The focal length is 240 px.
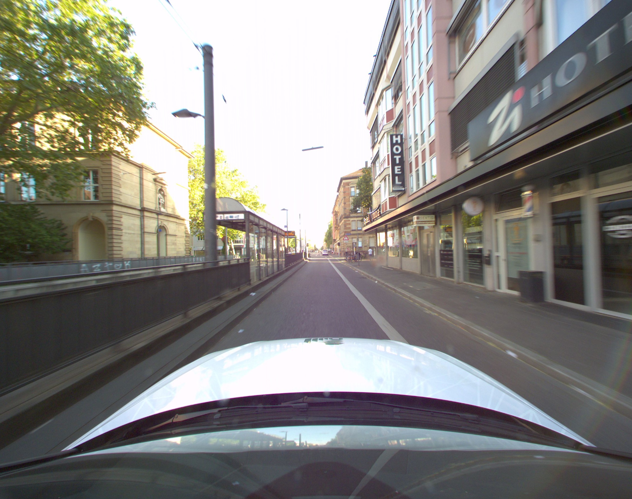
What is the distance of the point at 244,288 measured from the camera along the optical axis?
24.5 feet

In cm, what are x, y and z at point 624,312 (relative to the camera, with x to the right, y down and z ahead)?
(598, 125, 465)

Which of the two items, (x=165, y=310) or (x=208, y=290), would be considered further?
(x=208, y=290)

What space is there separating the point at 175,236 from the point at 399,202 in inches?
1117

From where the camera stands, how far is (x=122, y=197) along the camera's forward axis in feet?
75.5

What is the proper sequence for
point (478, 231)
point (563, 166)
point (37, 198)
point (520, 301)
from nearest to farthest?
point (563, 166)
point (520, 301)
point (478, 231)
point (37, 198)

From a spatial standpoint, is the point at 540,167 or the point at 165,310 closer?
the point at 165,310

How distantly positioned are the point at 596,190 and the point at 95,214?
31132mm

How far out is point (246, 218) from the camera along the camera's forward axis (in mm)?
8214

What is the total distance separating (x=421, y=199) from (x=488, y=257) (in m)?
3.29

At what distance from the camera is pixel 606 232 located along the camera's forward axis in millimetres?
4415

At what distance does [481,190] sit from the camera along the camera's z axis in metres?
7.05

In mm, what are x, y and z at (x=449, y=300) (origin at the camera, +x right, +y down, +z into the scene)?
(3559, 1431, 6538)

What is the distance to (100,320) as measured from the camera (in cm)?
265

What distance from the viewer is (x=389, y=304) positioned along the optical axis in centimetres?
683

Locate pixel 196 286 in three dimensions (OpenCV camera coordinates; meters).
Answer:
(-2.45, 0.75, 4.69)

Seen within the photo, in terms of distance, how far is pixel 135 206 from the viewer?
2460 centimetres

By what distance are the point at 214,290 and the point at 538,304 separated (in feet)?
24.7

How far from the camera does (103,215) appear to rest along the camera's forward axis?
71.3ft

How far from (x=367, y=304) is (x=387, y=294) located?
5.48 feet

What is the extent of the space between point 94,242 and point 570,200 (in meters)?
33.1

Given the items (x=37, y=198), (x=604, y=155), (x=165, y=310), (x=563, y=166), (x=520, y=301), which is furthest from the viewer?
(x=37, y=198)
